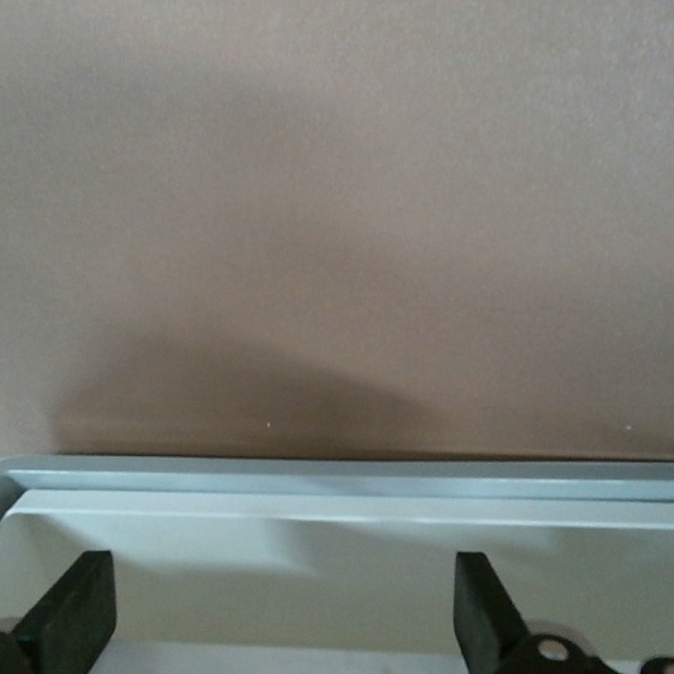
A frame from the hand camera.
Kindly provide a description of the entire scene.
A smooth brown surface marked by soft shadows fills the upper part of the view. Below it lies a whitish, recessed object with a grey-blue rim, which resembles an open drawer or tray. Two dark gripper fingers extend into view from the lower edge.

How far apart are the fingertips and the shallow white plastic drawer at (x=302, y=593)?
4.6 centimetres

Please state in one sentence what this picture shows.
The picture shows a plain brown surface above the rim of a pale, open, container-like object, with two black gripper fingers at the bottom edge.

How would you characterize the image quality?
The image is somewhat soft and grainy, with dim lighting and diffuse shadows.

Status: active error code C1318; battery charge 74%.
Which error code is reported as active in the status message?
The active error code is C1318.

